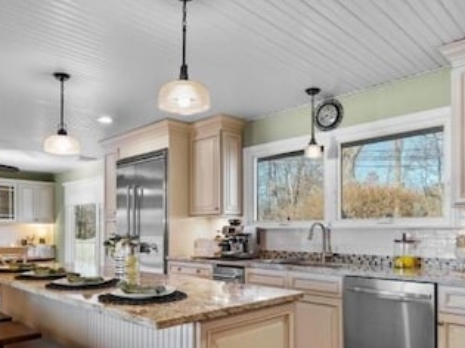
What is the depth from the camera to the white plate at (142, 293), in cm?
188.5
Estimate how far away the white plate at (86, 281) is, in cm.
229.8
